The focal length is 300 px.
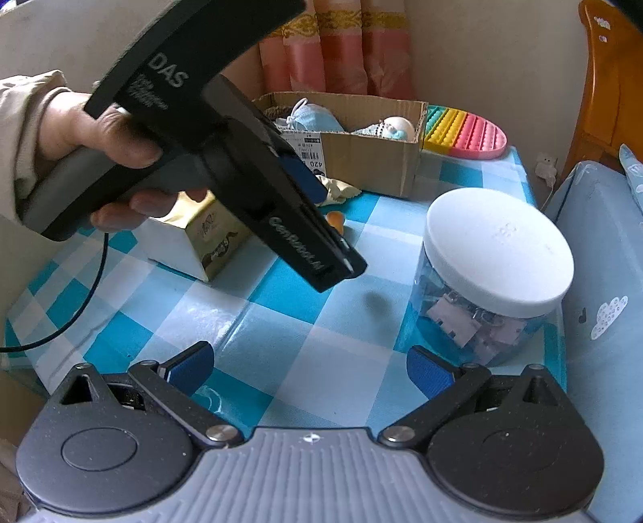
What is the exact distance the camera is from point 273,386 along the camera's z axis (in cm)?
17.1

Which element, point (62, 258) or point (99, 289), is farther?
point (62, 258)

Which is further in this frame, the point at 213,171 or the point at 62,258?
the point at 62,258

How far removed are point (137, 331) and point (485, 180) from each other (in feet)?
1.329

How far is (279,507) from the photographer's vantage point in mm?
34

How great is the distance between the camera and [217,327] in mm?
205

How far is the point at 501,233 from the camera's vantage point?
0.501 feet

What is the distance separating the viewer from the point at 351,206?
29.4 centimetres

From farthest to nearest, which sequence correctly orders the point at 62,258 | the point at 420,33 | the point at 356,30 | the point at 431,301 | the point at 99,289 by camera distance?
the point at 420,33 → the point at 356,30 → the point at 62,258 → the point at 99,289 → the point at 431,301

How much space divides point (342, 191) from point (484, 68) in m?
0.969

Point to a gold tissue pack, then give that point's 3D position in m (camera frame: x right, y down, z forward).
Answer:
(196,237), at (-0.091, -0.018, 0.206)

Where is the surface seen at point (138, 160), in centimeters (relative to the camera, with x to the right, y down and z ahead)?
(-7.3, -4.2, 10.1)

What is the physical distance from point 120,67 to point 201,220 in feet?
0.497

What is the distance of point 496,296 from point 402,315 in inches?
3.34

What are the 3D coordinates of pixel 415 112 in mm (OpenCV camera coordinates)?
(121, -191, 339)

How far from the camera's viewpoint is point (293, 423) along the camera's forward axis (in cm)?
15.4

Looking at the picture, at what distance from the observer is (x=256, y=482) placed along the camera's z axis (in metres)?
0.039

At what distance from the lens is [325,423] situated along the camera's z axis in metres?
0.153
